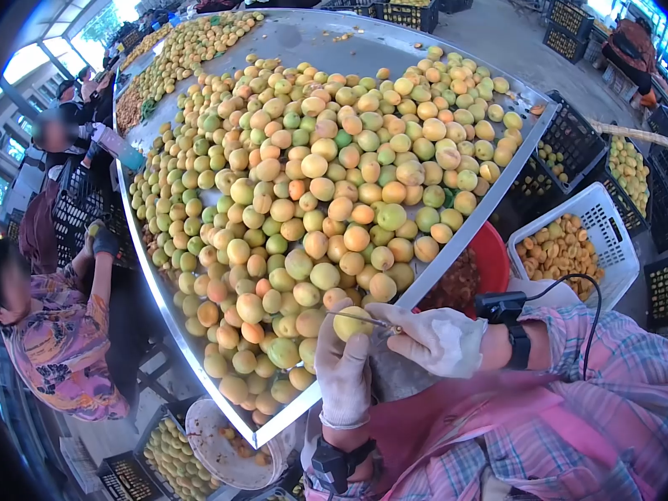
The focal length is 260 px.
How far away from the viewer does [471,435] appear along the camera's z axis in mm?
201

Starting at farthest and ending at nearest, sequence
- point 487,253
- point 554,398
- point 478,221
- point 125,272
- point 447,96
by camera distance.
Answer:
1. point 125,272
2. point 487,253
3. point 447,96
4. point 478,221
5. point 554,398

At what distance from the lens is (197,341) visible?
44.7 cm

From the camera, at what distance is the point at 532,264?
62.4cm

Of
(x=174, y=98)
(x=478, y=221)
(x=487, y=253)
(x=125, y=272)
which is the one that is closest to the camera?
(x=478, y=221)

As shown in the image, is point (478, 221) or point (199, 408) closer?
point (478, 221)

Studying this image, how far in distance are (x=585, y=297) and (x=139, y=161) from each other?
166.1cm

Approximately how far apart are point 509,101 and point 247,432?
0.968 m

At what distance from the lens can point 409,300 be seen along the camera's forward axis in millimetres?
359

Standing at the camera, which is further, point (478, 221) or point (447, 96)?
point (447, 96)

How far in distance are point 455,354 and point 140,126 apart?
1.370 m

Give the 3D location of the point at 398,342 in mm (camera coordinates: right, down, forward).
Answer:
(67, 98, 252)

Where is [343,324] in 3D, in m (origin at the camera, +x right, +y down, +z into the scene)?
(0.009, 0.081, 0.272)

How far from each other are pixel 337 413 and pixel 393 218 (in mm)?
289

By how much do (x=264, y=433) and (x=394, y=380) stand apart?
506mm

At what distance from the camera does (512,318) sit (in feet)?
0.802

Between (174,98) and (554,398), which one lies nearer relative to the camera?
(554,398)

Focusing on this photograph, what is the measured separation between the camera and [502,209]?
77.4 centimetres

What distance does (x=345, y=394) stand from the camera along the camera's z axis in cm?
24.7

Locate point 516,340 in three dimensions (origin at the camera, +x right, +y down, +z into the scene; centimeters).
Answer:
(19.5, 9.8, 21.2)

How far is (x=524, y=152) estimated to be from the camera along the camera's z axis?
1.278 ft

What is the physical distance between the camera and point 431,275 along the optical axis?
36.6 cm

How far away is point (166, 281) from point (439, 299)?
0.705 meters
